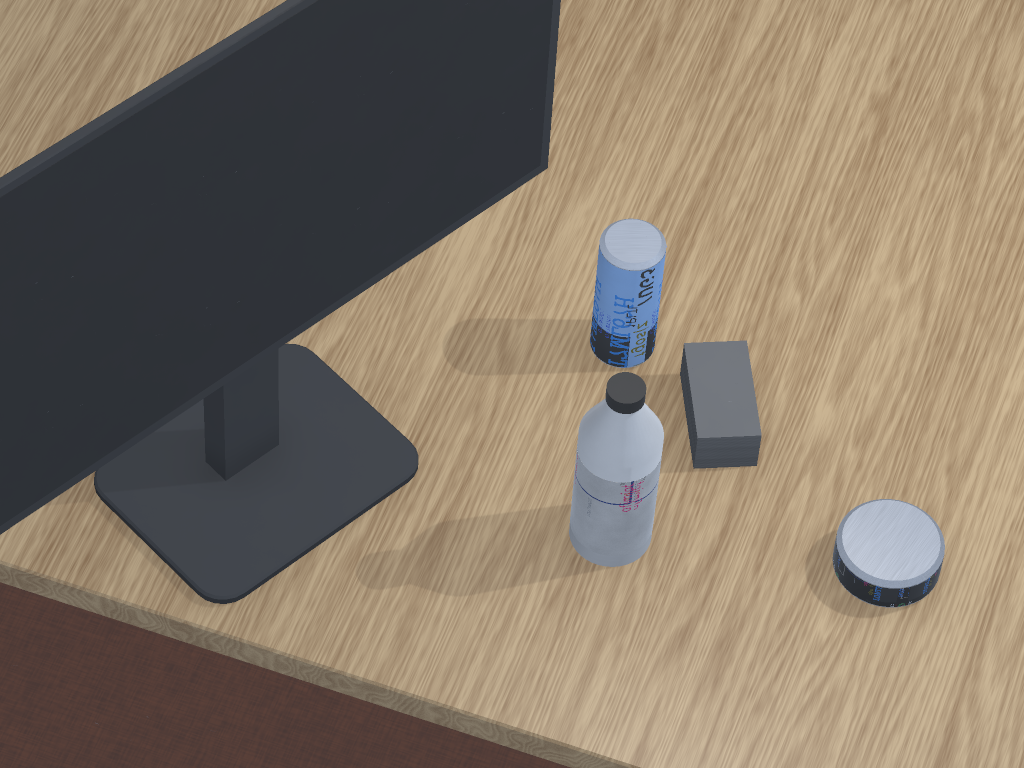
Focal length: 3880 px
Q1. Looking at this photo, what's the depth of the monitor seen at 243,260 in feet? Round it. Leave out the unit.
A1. 9

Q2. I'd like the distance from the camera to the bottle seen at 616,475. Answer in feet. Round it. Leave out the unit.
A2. 10

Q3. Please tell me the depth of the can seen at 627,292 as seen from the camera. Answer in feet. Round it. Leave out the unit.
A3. 10

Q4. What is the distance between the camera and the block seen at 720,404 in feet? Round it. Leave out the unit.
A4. 10

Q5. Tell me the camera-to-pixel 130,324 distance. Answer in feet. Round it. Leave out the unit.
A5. 9

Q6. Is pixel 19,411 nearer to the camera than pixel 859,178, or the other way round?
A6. pixel 19,411

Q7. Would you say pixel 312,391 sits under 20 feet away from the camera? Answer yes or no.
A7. Yes

